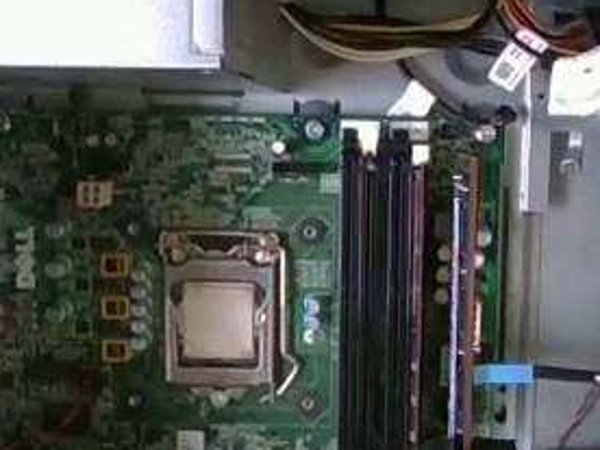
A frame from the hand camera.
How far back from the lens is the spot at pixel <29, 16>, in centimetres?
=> about 22.5 centimetres
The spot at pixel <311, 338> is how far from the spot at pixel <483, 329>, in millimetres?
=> about 74 millimetres
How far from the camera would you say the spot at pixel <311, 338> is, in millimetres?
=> about 374 millimetres
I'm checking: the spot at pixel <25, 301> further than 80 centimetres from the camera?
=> no
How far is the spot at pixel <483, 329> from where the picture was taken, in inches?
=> about 14.4 inches
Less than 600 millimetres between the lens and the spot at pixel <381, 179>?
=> yes
